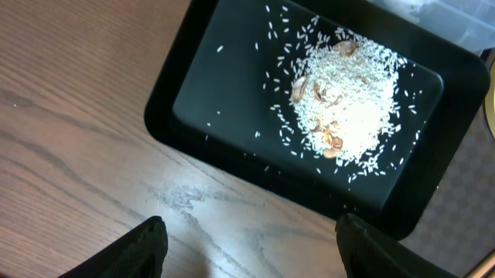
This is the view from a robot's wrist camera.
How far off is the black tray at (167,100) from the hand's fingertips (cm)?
18.2 cm
